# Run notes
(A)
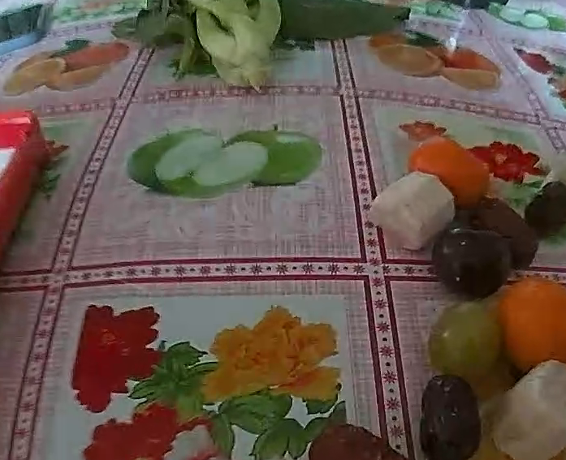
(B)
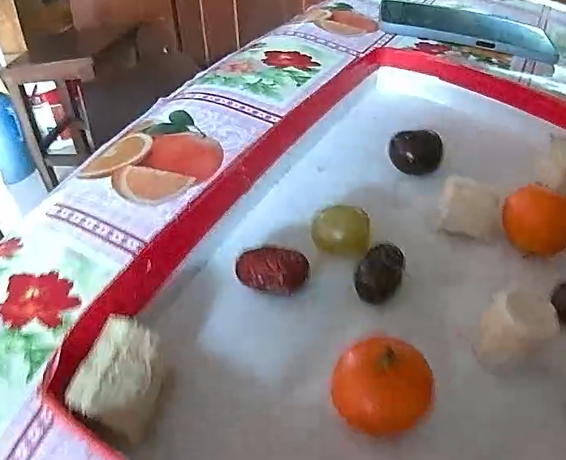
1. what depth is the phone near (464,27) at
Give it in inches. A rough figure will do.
16 inches
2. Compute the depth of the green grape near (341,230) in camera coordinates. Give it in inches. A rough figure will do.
8 inches
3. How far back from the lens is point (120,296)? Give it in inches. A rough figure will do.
7 inches
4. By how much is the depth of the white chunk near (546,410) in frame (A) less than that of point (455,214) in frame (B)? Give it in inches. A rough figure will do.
4 inches
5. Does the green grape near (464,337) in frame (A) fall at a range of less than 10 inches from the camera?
yes
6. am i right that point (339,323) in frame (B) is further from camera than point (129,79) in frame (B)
no
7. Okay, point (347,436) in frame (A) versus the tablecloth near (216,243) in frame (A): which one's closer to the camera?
point (347,436) in frame (A)
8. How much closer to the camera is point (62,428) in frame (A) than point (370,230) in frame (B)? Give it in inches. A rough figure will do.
4 inches
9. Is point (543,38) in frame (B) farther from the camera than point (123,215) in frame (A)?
yes
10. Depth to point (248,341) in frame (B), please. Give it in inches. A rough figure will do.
7 inches
